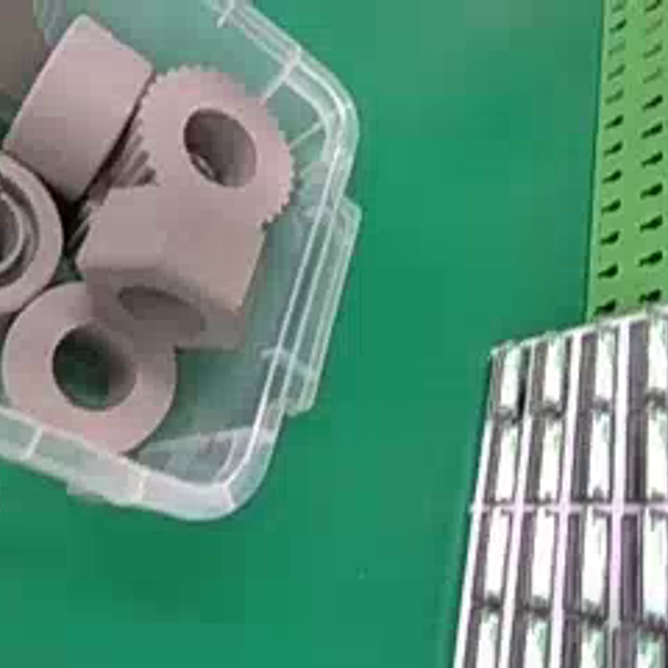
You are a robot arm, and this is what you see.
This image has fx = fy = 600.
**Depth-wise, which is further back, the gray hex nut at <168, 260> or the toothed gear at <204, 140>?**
the toothed gear

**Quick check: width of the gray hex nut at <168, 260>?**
8.6 centimeters

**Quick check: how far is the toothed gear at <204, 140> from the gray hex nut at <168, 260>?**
14.6 centimeters

